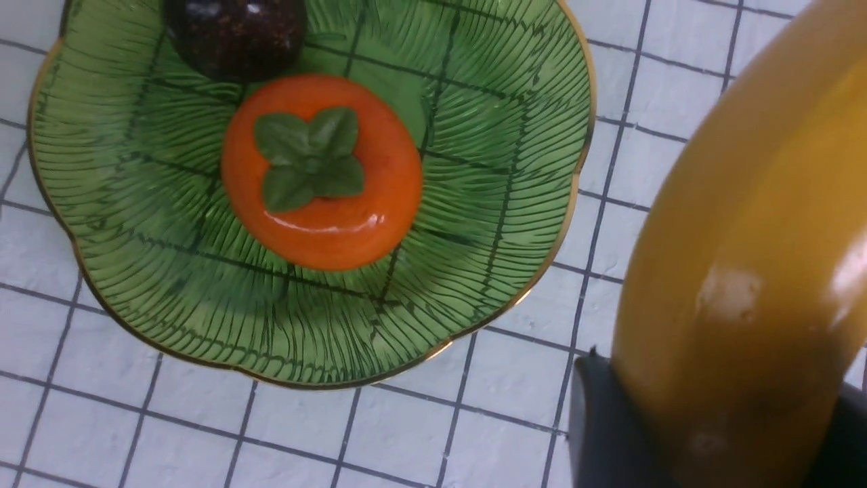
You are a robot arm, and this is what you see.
Suppose someone pokes the mangosteen so it slides left in the picture; does it go toward the centre or away from the centre of the frame? away from the centre
If the frame stays fixed, which way must the picture move to put the mangosteen in the centre, left or right? right
Using top-left origin pixel coordinates, which of the round orange persimmon or the mangosteen has the minimum vertical coordinate? the mangosteen
